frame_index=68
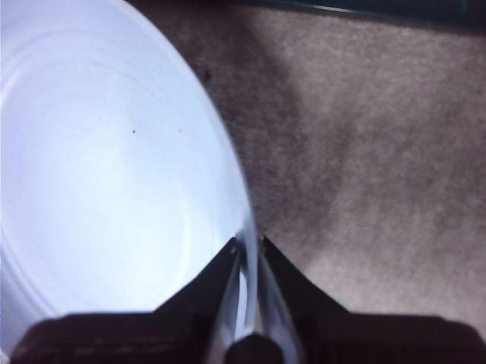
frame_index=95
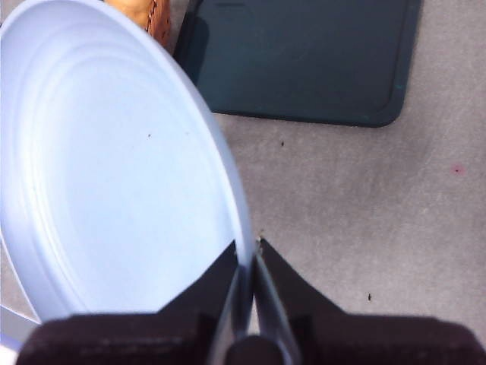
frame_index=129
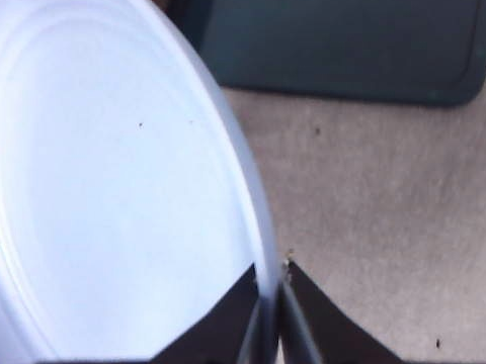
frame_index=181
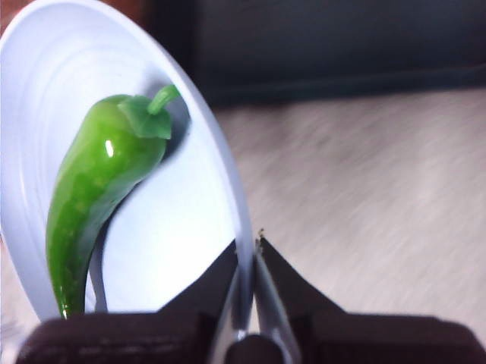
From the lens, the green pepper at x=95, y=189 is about 6.1 inches away.
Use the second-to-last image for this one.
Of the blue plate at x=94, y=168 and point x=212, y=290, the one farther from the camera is the blue plate at x=94, y=168.
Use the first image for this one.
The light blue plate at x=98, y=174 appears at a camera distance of 6.0 inches.
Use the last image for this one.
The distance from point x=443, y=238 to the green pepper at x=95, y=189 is 7.4 inches.
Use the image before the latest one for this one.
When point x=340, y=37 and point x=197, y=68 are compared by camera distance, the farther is point x=340, y=37.
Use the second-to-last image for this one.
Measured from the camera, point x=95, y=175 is 7.3 inches away.
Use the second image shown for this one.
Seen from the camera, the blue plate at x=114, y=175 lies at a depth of 7.2 inches.
